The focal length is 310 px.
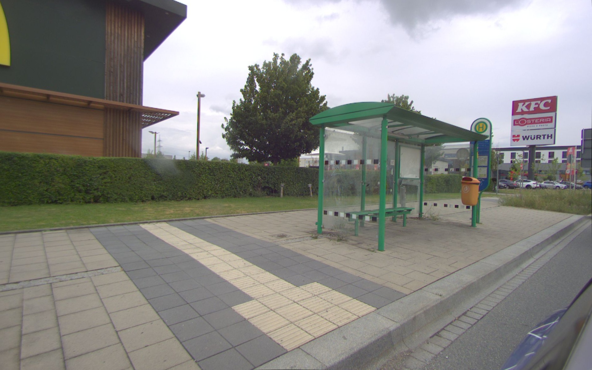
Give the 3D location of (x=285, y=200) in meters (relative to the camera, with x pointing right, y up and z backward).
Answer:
(-0.23, -0.70, -11.45)

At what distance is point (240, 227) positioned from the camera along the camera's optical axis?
6.69 metres

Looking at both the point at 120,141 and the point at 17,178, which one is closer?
the point at 17,178

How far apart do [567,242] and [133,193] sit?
1200 centimetres

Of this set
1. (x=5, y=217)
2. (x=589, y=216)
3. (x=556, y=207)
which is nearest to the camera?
(x=5, y=217)

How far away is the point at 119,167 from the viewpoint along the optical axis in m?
9.52

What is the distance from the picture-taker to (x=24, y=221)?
6.16 meters

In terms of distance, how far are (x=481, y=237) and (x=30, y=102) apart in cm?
1684

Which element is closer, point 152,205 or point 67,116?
point 152,205

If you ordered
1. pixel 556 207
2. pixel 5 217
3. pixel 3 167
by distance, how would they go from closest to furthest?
pixel 5 217 → pixel 3 167 → pixel 556 207

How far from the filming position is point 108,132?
14602 millimetres

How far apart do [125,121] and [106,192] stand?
6.93 meters

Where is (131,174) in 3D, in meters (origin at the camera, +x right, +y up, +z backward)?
(-5.14, 0.21, -9.79)

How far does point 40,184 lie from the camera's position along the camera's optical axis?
8.42 m

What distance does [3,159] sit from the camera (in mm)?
7913

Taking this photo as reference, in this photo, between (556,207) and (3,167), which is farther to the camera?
(556,207)

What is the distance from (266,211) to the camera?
8924 mm

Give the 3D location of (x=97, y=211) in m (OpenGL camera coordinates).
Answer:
(-4.90, -0.73, -7.70)

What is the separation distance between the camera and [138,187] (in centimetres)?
995

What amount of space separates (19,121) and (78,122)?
2.00 metres

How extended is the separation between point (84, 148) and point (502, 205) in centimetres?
1921

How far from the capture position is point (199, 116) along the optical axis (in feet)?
60.8

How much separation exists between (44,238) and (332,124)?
5.60 m
